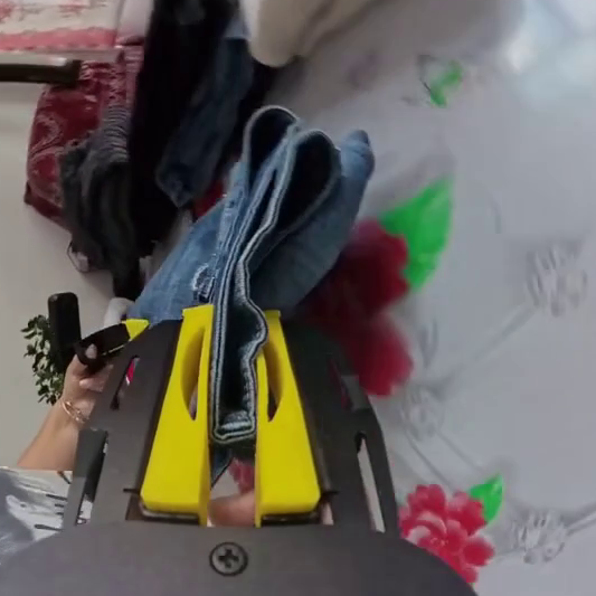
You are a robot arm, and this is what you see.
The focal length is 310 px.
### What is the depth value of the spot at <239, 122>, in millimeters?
about 419 millimeters

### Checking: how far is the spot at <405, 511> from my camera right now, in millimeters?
about 201 millimeters

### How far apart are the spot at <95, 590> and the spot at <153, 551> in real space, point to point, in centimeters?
about 1.2 centimeters

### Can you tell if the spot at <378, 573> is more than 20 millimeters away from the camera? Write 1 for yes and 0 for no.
1

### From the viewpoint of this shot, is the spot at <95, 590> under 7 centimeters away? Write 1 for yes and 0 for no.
1

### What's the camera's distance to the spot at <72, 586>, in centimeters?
about 2.8 centimeters

